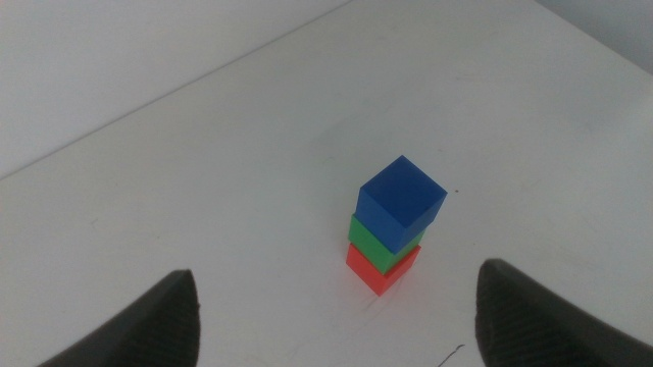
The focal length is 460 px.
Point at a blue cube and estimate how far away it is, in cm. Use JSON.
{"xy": [400, 197], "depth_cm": 36.1}
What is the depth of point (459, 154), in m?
0.580
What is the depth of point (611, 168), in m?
0.565
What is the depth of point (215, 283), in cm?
49.0
